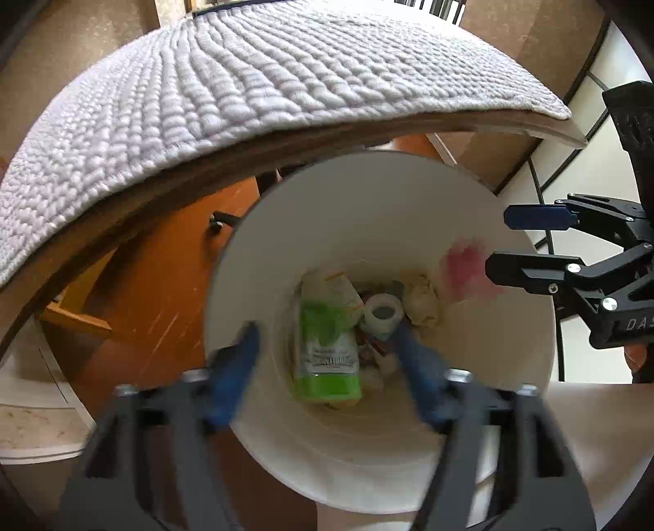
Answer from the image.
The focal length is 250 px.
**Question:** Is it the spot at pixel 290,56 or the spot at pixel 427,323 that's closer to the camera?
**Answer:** The spot at pixel 290,56

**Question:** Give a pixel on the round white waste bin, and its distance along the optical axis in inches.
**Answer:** 487,351, 8.6 inches

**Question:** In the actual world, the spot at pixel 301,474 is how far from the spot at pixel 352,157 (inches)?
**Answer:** Approximately 8.5 inches

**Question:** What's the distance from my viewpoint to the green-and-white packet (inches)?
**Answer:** Approximately 9.9 inches

